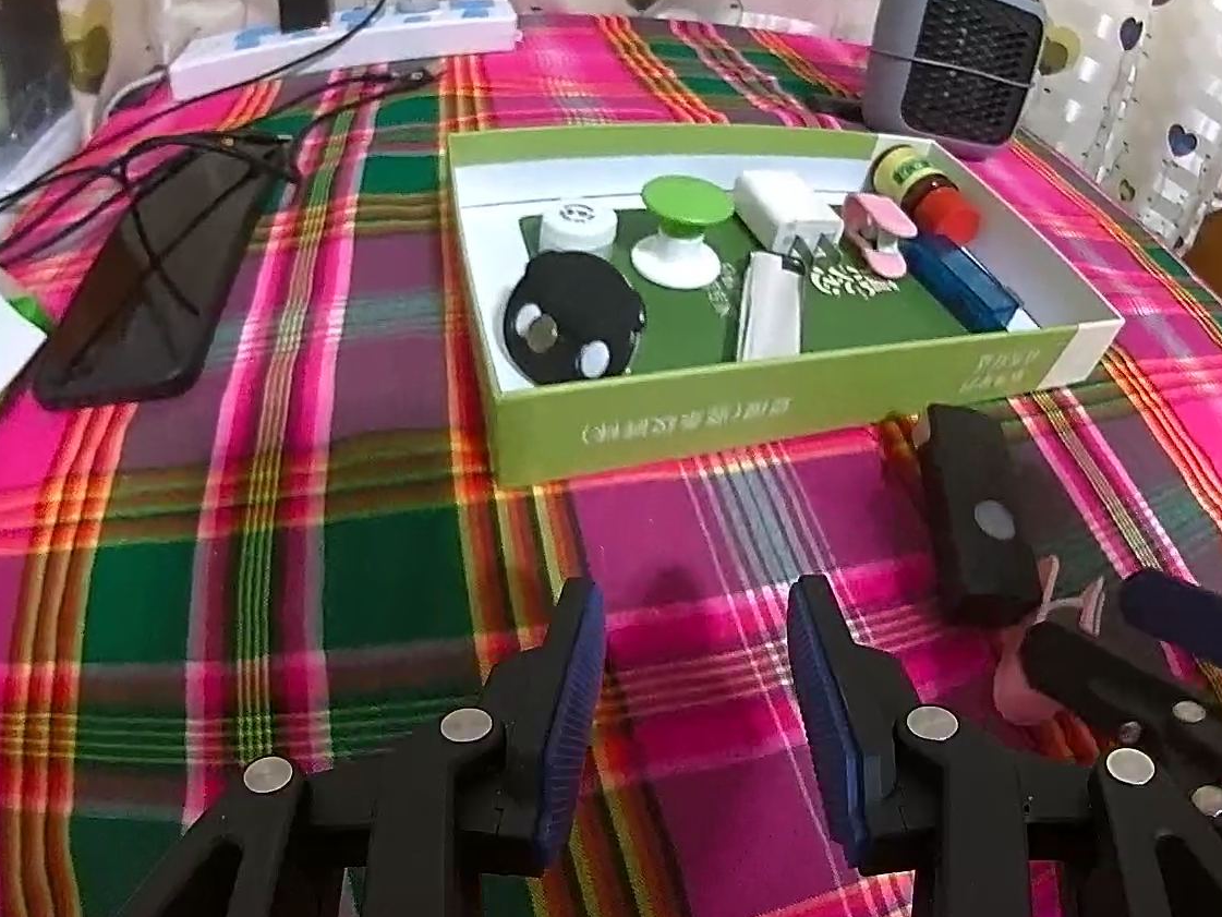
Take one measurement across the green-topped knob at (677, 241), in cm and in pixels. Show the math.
Real size ≈ 4.2 cm
Edge pixels: (668, 287), (692, 177)
Size in the image = √((692 − 668)² + (287 − 177)²) = 113 px
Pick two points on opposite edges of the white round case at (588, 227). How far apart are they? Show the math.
Real size ≈ 2.6 cm
Edge pixels: (541, 222), (616, 230)
Size in the image = √((616 − 541)² + (230 − 222)²) = 75 px
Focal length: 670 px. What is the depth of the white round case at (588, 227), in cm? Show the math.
Distance = focal length × real size / size in the image = 670 × 2.6 / 75 = 23.2 cm
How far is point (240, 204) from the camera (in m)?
0.227
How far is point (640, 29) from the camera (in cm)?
48.3
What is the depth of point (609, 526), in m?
0.170
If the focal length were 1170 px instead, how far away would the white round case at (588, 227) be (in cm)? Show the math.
Distance = focal length × real size / size in the image = 1170 × 2.6 / 75 = 40.6 cm
